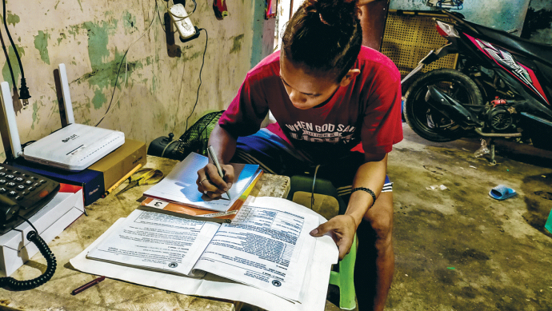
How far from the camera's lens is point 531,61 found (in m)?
2.38

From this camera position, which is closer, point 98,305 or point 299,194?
point 98,305

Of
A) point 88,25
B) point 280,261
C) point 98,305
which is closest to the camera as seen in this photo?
point 98,305

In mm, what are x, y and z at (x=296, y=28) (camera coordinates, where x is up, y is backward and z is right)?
(334, -905, 54)

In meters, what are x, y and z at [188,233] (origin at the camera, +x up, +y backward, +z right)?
(-0.17, -0.76, -0.19)

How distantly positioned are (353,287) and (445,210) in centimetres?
122

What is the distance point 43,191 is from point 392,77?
101 cm

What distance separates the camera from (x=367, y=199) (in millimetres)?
1021

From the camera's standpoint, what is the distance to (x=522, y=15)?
12.6 feet

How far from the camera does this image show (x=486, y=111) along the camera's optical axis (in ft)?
9.27

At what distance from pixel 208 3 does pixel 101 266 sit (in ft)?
5.75

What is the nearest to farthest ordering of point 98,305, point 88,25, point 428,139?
point 98,305
point 88,25
point 428,139

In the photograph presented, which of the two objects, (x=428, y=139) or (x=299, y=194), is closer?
(x=299, y=194)

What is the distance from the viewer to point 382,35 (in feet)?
14.3

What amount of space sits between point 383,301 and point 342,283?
5.7 inches

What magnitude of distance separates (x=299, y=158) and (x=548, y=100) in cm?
209

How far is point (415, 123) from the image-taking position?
3.16 meters

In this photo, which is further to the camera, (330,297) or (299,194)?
(299,194)

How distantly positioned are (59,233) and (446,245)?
5.82 ft

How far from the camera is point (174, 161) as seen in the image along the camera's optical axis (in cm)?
115

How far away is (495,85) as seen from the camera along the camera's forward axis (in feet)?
9.95

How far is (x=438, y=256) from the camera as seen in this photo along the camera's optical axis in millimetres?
1745

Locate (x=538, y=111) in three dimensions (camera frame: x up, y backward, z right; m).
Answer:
(0.32, -2.52, 1.91)
